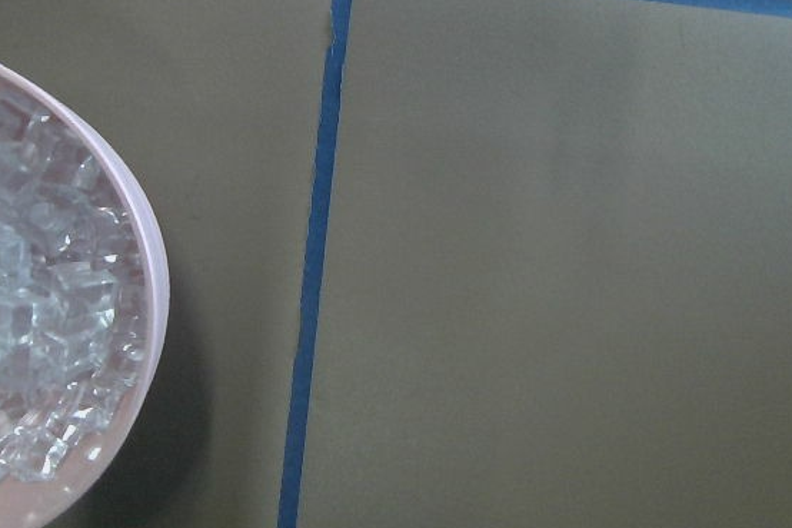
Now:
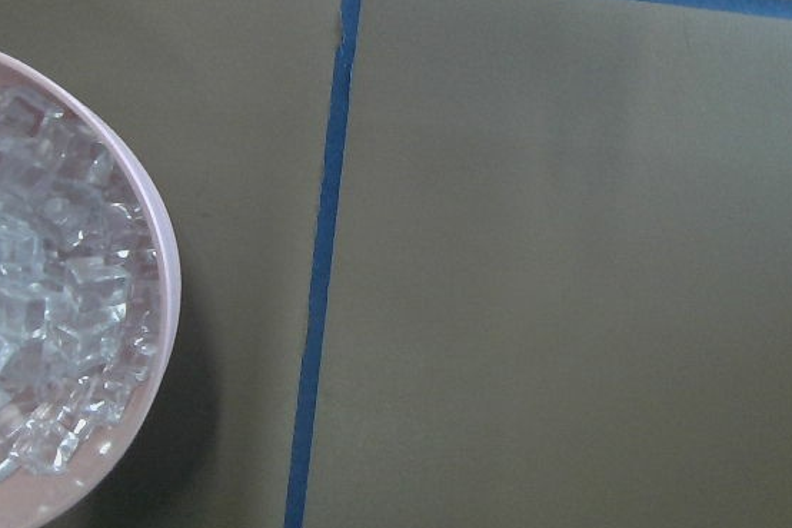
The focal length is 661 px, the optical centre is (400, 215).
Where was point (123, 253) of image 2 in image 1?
[111, 258]
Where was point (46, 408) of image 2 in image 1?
[34, 415]
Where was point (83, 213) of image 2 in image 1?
[70, 218]
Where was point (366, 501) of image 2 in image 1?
[360, 505]
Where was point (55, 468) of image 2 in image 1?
[43, 475]
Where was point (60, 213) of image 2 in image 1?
[46, 218]
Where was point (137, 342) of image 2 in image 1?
[126, 348]
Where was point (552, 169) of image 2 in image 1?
[546, 170]
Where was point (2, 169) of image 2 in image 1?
out of view
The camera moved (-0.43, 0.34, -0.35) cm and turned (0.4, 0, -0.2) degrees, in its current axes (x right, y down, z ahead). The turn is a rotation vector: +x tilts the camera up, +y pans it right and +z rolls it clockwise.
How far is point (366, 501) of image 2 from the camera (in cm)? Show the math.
In image 1: (360, 505)
Lens distortion: small
Without the rotation = (360, 505) rotated by (-0.4, 0, 0.2) degrees = (359, 510)
Disparity in y = 510 − 501 = 9 px, too small to triangulate
Depth by eye ≈ 35.3 cm
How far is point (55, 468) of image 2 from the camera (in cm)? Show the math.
In image 1: (43, 475)
Lens distortion: small
Without the rotation = (43, 475) rotated by (-0.4, 0, 0.2) degrees = (41, 479)
Disparity in x = 41 − 55 = -14 px
Pixels from centre = 41 − 400 = -359 px
Depth = (focal length × move right − pixels from centre × move ahead) / disparity = (661 × (-0.43) − (-359) × (-0.35)) / (-14) = (-284.23 − 125.65) / (-14) = -409.88 / (-14) = 29.3 cm
